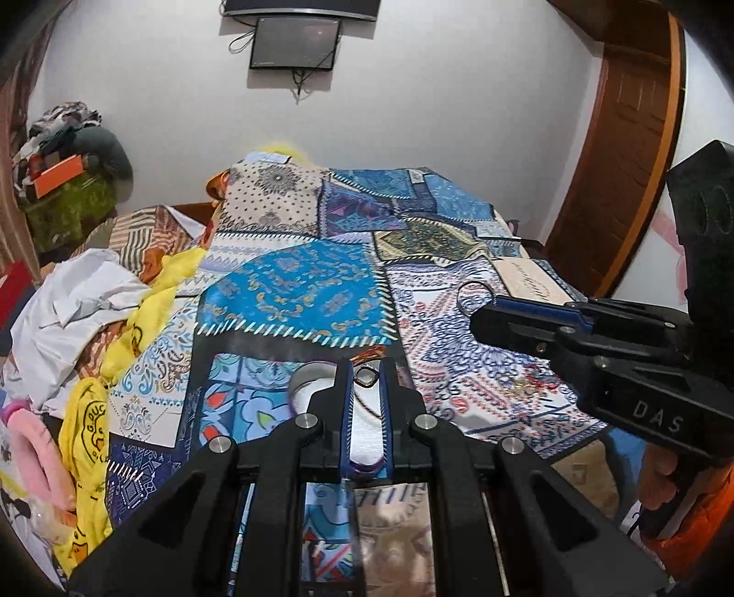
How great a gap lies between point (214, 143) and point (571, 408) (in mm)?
1607

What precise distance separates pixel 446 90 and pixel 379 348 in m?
1.558

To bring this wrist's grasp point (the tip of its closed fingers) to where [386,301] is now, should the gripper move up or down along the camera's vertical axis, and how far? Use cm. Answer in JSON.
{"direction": "up", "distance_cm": 2.9}

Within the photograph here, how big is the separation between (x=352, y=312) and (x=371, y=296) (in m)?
0.034

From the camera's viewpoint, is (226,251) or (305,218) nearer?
(226,251)

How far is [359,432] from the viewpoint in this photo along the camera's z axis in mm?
190

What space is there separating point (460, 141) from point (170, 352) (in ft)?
5.655

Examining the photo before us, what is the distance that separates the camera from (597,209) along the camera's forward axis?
142.5 cm

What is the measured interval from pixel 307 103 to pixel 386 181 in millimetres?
763

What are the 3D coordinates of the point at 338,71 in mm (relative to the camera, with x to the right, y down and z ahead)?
(-144, -1097, 1057)

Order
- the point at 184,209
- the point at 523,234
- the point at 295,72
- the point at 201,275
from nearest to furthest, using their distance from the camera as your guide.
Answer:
the point at 201,275
the point at 184,209
the point at 295,72
the point at 523,234

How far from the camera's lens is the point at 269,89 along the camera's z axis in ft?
3.399

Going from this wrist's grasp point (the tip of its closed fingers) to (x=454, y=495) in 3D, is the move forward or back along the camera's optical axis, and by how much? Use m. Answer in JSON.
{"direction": "back", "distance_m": 0.080}

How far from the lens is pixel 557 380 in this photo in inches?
9.05

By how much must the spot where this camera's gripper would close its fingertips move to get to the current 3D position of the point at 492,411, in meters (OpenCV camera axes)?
(0.102, 0.059, 0.071)

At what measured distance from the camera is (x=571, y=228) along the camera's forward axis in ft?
5.605

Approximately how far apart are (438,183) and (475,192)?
3.462 feet

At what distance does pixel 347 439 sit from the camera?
7.7cm

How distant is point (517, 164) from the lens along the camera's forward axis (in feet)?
5.245

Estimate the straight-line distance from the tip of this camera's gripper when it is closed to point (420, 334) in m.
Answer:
0.194

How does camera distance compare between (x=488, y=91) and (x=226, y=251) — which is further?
(x=488, y=91)

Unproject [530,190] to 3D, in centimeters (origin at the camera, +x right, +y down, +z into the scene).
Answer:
(122.0, -79.5, 176.5)

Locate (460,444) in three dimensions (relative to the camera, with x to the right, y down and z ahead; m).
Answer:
(0.025, 0.041, 0.068)

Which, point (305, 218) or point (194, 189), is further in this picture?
point (194, 189)

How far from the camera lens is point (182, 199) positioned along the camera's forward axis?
4.110ft

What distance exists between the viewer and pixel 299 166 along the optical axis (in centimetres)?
64.5

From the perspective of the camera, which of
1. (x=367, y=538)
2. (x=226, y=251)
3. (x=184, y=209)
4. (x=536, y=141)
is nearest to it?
(x=367, y=538)
